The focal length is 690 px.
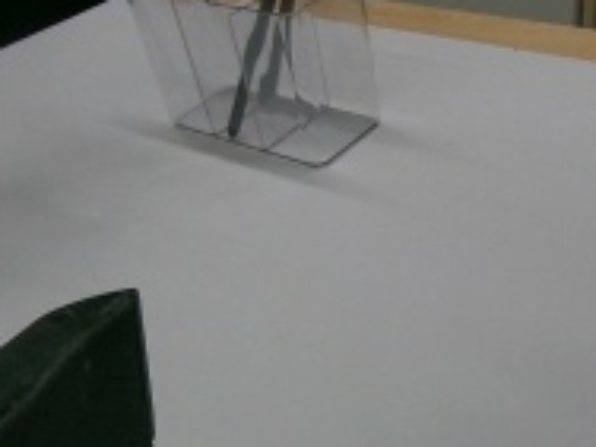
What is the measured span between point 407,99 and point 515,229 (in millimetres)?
149

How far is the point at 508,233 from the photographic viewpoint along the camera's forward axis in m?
0.31

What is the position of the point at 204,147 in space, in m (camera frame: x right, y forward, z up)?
(-0.053, 0.427, 0.044)

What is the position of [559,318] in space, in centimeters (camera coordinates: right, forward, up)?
(10.4, 26.0, -3.8)

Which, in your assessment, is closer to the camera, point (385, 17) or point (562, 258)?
point (562, 258)

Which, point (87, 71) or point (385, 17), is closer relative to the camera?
point (87, 71)

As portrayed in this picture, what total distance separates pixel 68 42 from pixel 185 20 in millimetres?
270

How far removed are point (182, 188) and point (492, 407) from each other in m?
0.22

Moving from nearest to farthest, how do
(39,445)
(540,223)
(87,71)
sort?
(39,445)
(540,223)
(87,71)

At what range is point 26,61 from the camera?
0.60m

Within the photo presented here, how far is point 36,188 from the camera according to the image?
42.3 cm

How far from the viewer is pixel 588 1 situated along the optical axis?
1.43 meters

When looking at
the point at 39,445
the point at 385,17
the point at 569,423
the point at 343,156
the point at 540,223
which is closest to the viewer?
the point at 39,445

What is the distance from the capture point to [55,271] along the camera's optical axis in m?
0.35

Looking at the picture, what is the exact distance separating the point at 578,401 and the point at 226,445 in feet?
0.41

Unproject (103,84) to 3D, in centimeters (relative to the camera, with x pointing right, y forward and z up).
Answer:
(-13.8, 53.4, 10.0)

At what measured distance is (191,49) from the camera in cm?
39.5

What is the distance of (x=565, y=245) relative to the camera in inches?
11.53

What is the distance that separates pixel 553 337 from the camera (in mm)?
252

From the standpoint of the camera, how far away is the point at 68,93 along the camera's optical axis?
530 mm

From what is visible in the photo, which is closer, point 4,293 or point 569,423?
point 569,423

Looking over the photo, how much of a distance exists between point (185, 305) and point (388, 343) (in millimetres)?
95

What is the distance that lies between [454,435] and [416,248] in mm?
105
